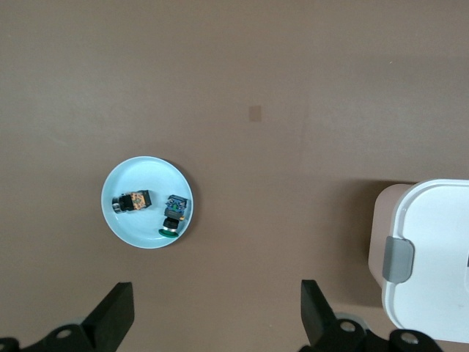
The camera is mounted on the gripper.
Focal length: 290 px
Could you tell me how far to the left or right the light blue plate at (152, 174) is from the fingers in centimetres? Roughly is fine. left by 16
What's the forward offset of the light blue plate from the fingertips along the tool axis in centimetres? Roughly is fine. Number only. 41
by how far is the light blue plate above or below the gripper axis in the wrist cam image
Report lengths in centimetres. Roughly is fine. up by 4
